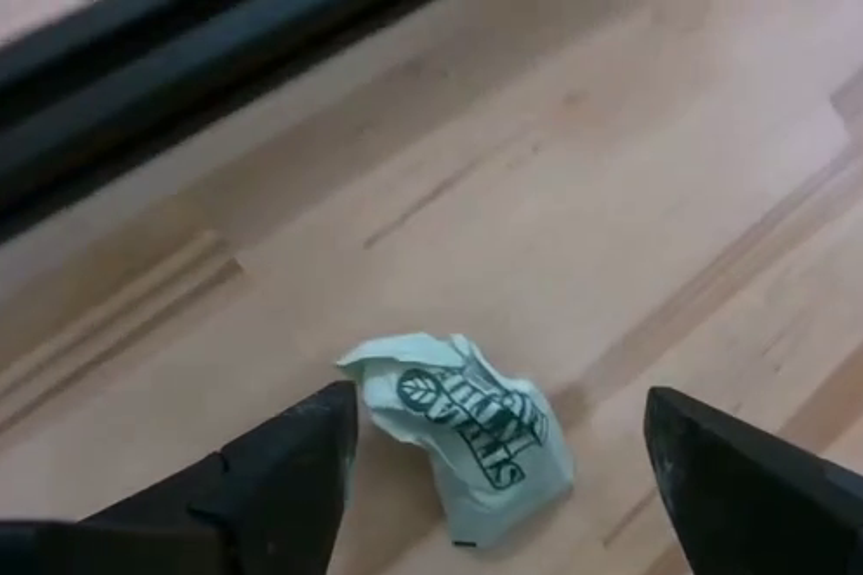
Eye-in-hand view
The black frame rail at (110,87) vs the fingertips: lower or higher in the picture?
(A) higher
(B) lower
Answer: (A) higher
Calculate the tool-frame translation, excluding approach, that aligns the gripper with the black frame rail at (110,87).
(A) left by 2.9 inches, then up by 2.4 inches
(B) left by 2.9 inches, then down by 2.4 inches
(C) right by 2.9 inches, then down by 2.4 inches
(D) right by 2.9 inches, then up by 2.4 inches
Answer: (A) left by 2.9 inches, then up by 2.4 inches
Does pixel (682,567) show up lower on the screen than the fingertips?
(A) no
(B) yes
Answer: (B) yes
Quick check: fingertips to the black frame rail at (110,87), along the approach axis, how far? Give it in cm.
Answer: 1.5 centimetres.
